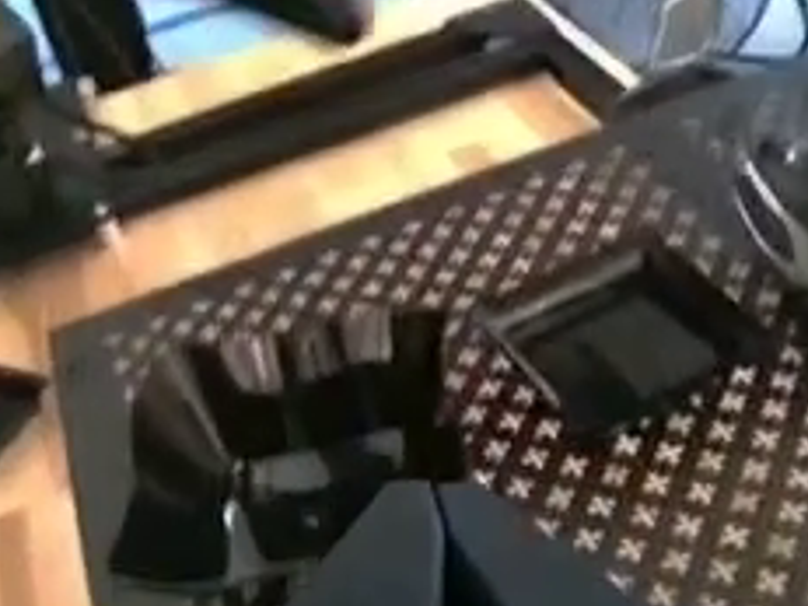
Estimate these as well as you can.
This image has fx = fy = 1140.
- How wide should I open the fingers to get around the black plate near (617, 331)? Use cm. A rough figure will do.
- About 6 cm.
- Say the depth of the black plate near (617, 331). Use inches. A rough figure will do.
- About 13 in.
